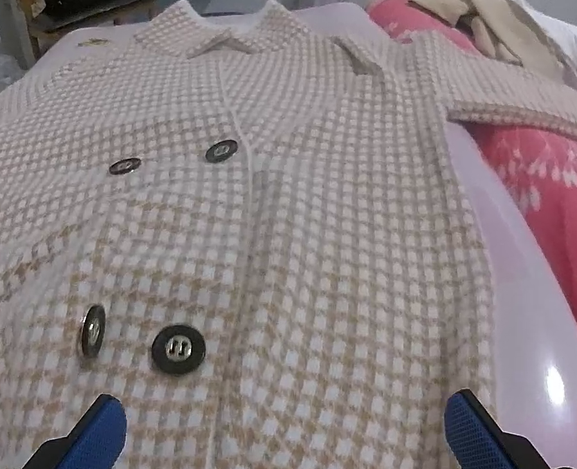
measured depth of the spot at column 495, row 381: 150 mm.
the spot at column 492, row 45 camera depth: 445 mm.
distance from camera to the spot at column 356, row 309: 203 mm.
more remote of the spot at column 123, row 207 and the spot at column 3, row 184: The spot at column 3, row 184.
